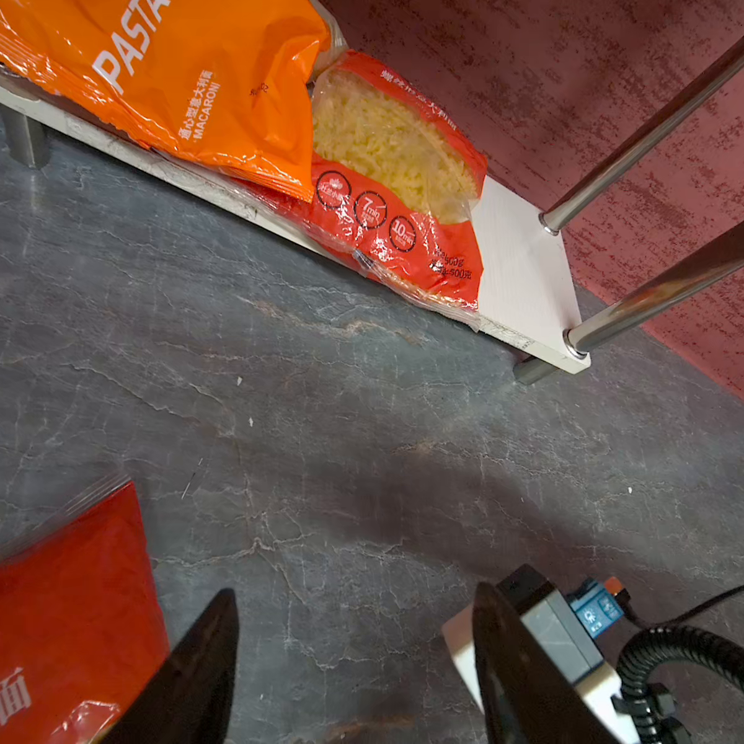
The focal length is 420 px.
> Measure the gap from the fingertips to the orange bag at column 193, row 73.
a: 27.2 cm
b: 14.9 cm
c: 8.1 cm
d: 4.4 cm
a: 27.2 cm
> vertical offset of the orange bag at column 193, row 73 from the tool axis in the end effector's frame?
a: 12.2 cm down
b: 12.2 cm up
b: 12.2 cm up
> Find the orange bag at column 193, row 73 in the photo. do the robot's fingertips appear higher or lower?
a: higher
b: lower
b: lower
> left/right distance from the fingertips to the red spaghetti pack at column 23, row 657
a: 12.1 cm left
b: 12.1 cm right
a: 12.1 cm left
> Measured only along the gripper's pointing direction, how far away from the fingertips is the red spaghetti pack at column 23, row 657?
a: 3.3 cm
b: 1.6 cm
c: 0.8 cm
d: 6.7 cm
a: 3.3 cm
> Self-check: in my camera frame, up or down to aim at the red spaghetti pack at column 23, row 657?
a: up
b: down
b: down
